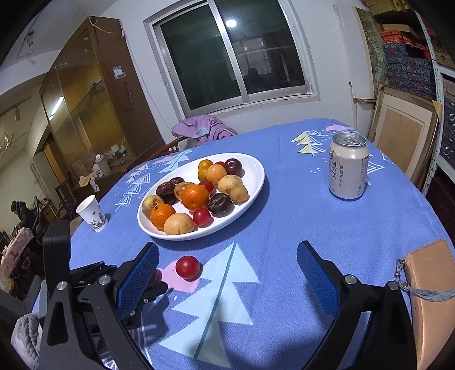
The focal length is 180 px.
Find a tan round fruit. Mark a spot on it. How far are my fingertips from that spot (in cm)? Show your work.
Where the fingertips would meet: at (230, 242), depth: about 12.9 cm
Tan round fruit: at (179, 224), depth: about 24.2 cm
Forward = object depth - fingertip depth = 24.2 - 12.9 = 11.3 cm
Right of the fingertips: about -7.2 cm
Down from the fingertips: about 0.6 cm
Total distance = sqrt(forward^2 + right^2 + down^2) = sqrt(11.3^2 + (-7.2)^2 + 0.6^2) = 13.4 cm
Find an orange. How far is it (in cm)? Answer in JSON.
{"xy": [158, 215], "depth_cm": 27.1}
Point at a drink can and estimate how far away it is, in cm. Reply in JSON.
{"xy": [348, 149], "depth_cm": 18.8}
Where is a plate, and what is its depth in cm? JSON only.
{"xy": [252, 176], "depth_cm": 33.2}
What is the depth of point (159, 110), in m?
1.333
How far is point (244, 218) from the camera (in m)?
0.270
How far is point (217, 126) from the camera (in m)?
1.066
